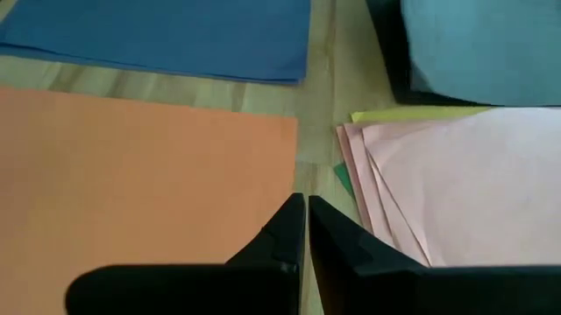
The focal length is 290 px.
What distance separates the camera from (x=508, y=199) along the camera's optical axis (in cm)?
25.6

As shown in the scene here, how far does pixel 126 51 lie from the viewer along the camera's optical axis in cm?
28.7

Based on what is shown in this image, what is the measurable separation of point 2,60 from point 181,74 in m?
0.17

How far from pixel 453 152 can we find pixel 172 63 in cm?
29.2

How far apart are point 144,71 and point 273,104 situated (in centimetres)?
13.3

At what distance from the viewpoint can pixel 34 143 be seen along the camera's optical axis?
233 mm

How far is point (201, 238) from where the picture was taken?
21.3 centimetres

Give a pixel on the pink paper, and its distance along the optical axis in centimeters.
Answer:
[456,183], 25.8 centimeters

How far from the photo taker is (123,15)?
31.0 centimetres

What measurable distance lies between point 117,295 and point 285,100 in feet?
0.84

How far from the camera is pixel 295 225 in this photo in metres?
0.08

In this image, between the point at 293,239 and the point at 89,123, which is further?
the point at 89,123

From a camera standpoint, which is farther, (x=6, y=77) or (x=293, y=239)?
(x=6, y=77)

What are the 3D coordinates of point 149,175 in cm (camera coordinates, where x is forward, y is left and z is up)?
(23.1, 10.8, -1.4)

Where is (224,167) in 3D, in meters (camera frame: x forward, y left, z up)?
(0.239, 0.048, -0.008)

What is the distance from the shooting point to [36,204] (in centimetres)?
21.1

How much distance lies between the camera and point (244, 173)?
0.24m

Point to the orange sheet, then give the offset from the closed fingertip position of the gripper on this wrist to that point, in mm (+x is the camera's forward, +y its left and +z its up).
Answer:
(131, 175), offset (120, 132, 5)

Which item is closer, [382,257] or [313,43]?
[382,257]
